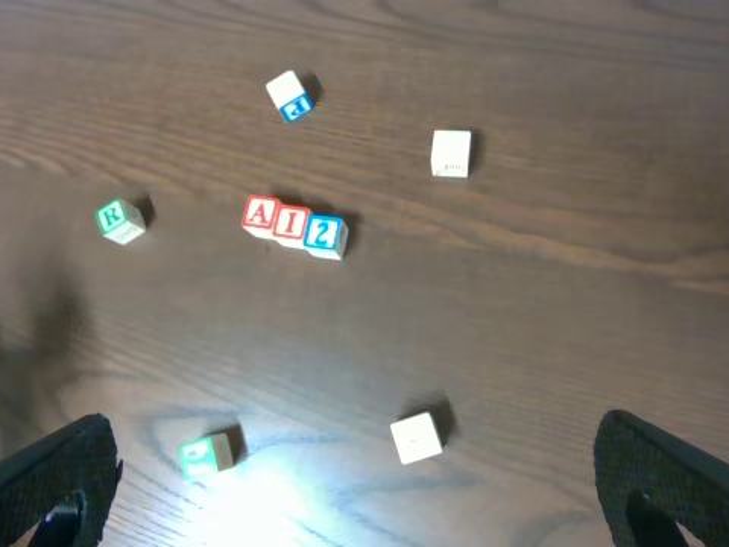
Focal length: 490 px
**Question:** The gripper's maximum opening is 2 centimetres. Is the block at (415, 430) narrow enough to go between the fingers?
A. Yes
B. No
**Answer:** B

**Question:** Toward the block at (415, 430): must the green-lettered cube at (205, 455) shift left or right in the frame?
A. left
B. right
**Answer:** B

